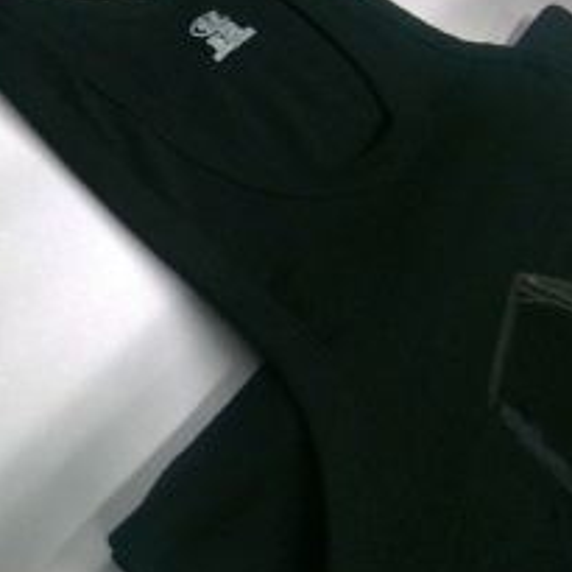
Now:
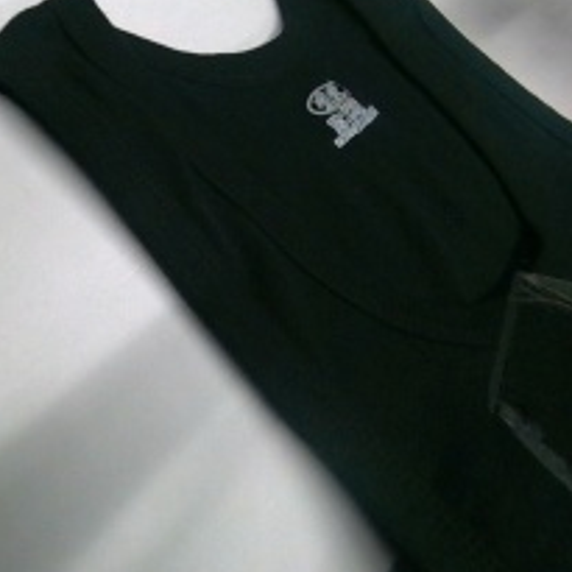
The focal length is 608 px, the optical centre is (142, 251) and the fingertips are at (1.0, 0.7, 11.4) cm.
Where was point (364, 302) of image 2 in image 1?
[228, 171]
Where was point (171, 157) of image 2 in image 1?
[67, 74]
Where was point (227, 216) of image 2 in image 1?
[113, 114]
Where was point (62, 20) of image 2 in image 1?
out of view
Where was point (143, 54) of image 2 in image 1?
[46, 0]
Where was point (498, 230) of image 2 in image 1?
[359, 115]
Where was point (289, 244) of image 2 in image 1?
[167, 133]
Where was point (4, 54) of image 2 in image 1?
out of view
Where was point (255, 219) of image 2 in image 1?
[138, 116]
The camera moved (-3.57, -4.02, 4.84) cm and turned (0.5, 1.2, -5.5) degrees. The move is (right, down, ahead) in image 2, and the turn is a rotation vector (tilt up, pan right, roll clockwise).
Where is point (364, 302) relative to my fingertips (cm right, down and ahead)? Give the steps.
Same point in image 1: (228, 171)
Lens distortion: small
Corrected for the turn = (228, 171) rotated by (-0.5, -1.2, 5.5) degrees = (222, 185)
Parallax in x = 222 − 364 = -142 px
Pixels from centre = 222 − 142 = 80 px
Depth = (focal length × move right − pixels from centre × move ahead) ÷ parallax = (608 × (-3.57) − 80 × 4.84) ÷ (-142) = (-2170.56 − 387.2) ÷ (-142) = -2557.76 ÷ (-142) = 18.0 cm
Right of the camera = (x − centre x) × depth ÷ focal length = (364 − 142) × 18.0 ÷ 608 = 6.6 cm
Down from the camera = (y − centre y) × depth ÷ focal length = (302 − 251) × 18.0 ÷ 608 = 1.5 cm
From the fingertips = (right, down, depth) − fingertips = (6.6, 1.5, 18.0) − (1.0, 0.7, 11.4) = (5.6, 0.8, 6.6) cm
Between the fingers? no
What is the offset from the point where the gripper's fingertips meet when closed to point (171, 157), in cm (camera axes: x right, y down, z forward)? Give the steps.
Same point in image 1: (67, 74)
Lens distortion: small
Corrected for the turn = (67, 74) rotated by (-0.5, -1.2, 5.5) degrees = (71, 72)
Parallax in x = 71 − 171 = -100 px
Pixels from centre = 71 − 142 = -71 px
Depth = (focal length × move right − pixels from centre × move ahead) ÷ parallax = (608 × (-3.57) − (-71) × 4.84) ÷ (-100) = (-2170.56 − (-343.64)) ÷ (-100) = -1826.92 ÷ (-100) = 18.3 cm
Right of the camera = (x − centre x) × depth ÷ focal length = (171 − 142) × 18.3 ÷ 608 = 0.9 cm
Down from the camera = (y − centre y) × depth ÷ focal length = (157 − 251) × 18.3 ÷ 608 = -2.8 cm
From the fingertips = (right, down, depth) − fingertips = (0.9, -2.8, 18.3) − (1.0, 0.7, 11.4) = (-0.1, -3.5, 6.9) cm
Between the fingers? no
